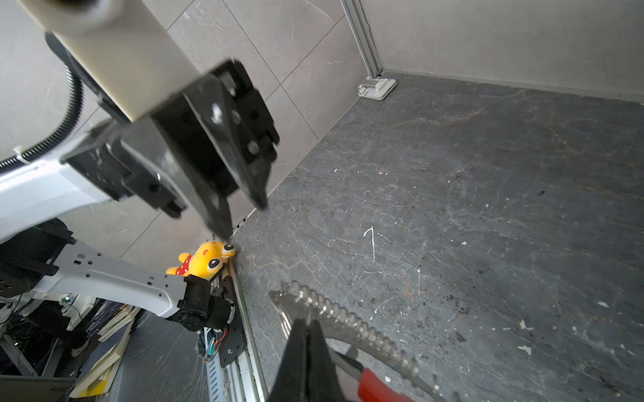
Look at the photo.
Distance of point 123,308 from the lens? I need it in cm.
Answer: around 77.7 cm
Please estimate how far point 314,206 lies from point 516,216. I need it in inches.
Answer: around 15.2 in
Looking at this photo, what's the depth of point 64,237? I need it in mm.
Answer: around 336 mm
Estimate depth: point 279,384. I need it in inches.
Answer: around 2.4 in
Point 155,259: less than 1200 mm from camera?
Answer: yep
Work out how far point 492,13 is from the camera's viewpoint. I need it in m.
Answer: around 0.400 m
